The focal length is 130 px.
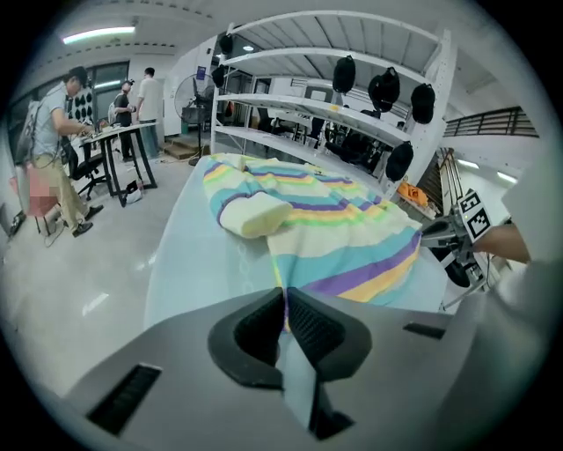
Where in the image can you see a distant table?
(115, 133)

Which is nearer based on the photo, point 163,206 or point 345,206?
point 345,206

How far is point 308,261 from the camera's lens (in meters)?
0.16

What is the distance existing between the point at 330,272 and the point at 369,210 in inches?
8.53

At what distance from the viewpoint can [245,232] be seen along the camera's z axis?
155 mm

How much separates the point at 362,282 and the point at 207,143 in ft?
10.88

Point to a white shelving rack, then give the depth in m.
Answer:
(352, 115), 0.652 m

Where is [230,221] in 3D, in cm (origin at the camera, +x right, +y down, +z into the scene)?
(-6.3, -0.3, 15.9)

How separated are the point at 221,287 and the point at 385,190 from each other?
3.661 feet

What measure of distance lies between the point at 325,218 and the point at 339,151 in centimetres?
170.6

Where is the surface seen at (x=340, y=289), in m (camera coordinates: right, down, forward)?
(0.072, 0.080, 0.143)

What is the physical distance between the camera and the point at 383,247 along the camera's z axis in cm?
21.1

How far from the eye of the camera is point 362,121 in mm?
660

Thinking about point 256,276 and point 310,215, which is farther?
point 310,215

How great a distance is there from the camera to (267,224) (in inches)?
6.65

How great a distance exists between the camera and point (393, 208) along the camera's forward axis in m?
0.33

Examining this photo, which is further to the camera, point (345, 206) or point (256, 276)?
point (345, 206)

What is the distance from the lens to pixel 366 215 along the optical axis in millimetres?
267

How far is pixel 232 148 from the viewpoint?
2077 millimetres
